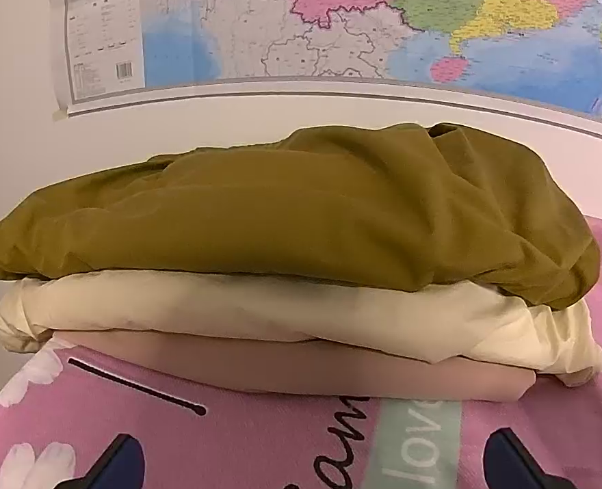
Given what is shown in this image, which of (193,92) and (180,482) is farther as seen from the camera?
(193,92)

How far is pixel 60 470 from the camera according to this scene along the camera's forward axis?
7.16 inches

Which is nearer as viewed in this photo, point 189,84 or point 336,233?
point 336,233

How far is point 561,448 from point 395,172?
184mm

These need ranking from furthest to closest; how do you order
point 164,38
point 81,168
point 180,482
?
point 81,168, point 164,38, point 180,482

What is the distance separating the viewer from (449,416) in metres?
0.208

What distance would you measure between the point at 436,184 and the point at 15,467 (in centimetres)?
29.9

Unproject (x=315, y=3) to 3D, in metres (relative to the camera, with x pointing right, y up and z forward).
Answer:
(0.013, 0.247, 0.374)

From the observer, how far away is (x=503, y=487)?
8.4cm

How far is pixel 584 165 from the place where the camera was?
36.4 cm

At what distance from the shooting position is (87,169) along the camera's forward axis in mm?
556

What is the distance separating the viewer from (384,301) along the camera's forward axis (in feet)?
0.703

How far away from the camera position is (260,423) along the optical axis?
0.212 metres

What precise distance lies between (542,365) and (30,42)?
0.708m

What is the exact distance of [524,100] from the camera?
35.9 cm

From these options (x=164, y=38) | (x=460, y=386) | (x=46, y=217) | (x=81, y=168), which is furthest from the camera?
(x=81, y=168)

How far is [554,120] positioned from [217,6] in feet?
1.207

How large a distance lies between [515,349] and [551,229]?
8.3 cm

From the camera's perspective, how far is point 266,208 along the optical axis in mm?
226

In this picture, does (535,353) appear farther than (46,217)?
No

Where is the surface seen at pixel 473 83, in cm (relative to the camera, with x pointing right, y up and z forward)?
(16.7, 16.5, 36.9)

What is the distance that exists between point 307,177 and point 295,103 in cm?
21.8

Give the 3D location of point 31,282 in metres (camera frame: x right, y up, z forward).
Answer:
(-0.218, -0.022, 0.287)
